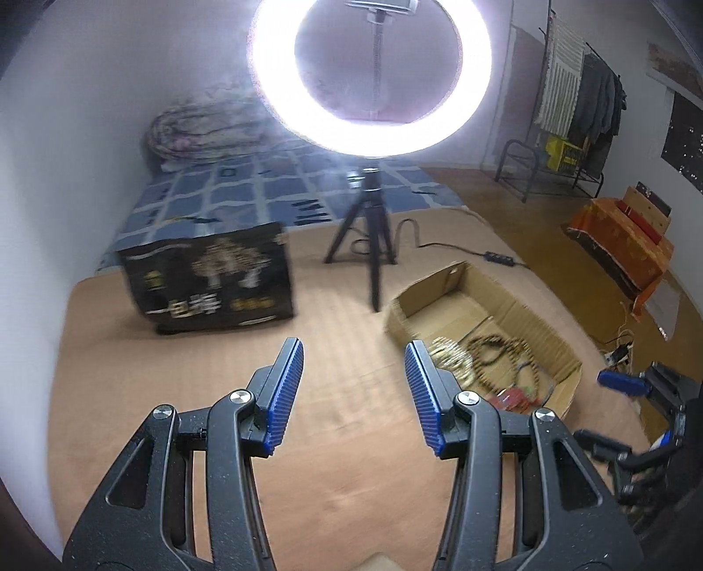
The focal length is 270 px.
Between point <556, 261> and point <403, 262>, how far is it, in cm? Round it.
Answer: Approximately 113 cm.
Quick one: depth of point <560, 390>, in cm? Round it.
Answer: Roughly 28 cm.
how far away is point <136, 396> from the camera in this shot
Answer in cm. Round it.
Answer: Approximately 25 cm.
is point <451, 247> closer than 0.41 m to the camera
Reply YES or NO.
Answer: NO
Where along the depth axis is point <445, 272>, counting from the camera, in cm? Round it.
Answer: 39 cm.
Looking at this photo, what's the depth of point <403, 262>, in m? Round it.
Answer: Maybe 0.49 m.
